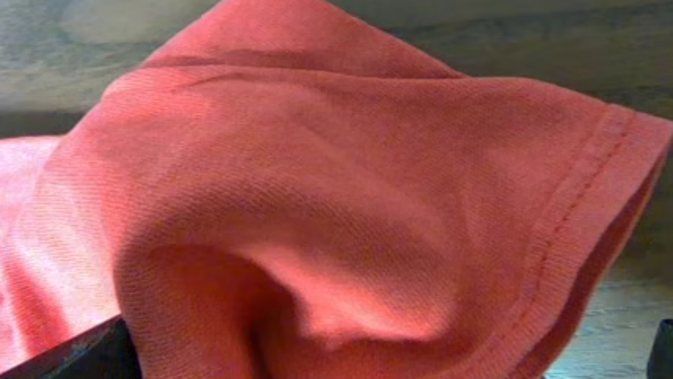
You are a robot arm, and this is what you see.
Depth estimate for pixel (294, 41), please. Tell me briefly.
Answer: The depth is 119 millimeters.
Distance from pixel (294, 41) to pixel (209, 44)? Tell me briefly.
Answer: It comes to 19 millimeters.
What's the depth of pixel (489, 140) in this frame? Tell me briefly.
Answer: Roughly 108 millimeters from the viewpoint.
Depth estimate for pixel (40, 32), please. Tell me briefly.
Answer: 166 millimeters or so.
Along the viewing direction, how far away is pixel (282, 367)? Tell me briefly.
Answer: About 108 millimeters.
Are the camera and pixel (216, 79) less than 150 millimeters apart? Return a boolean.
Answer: True
